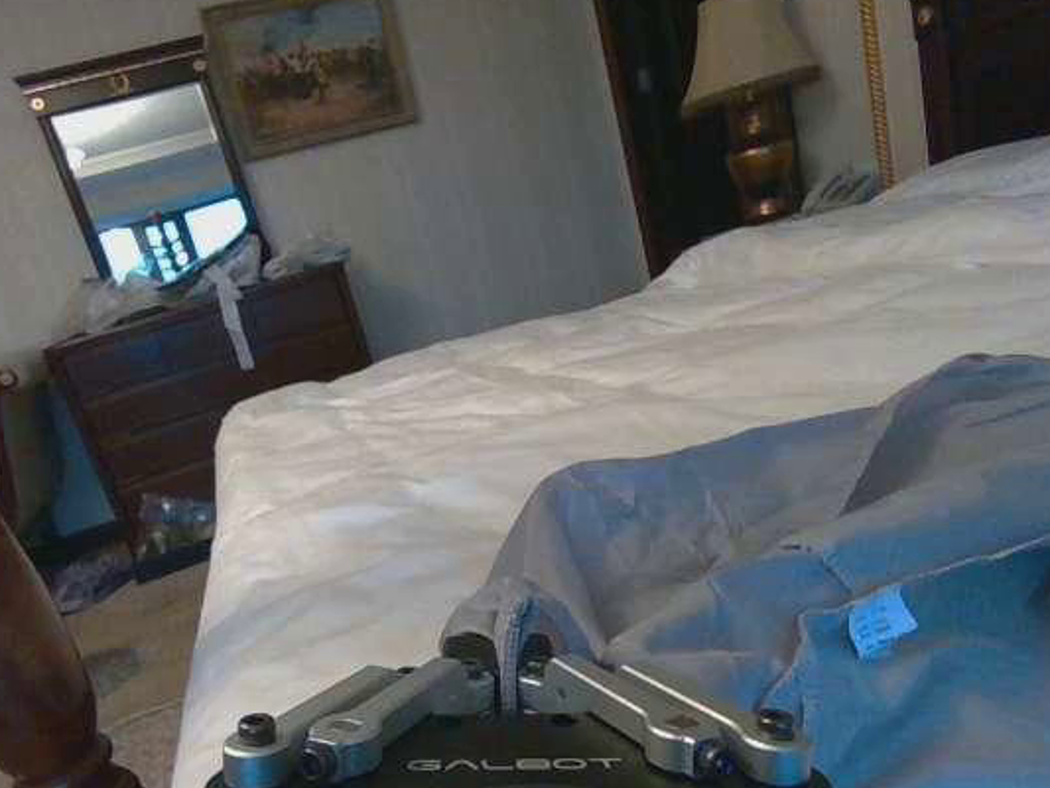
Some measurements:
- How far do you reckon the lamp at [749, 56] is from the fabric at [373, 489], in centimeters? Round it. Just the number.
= 231
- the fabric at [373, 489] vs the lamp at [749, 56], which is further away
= lamp
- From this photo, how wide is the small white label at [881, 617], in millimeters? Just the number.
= 17
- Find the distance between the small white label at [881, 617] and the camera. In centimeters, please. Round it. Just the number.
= 29
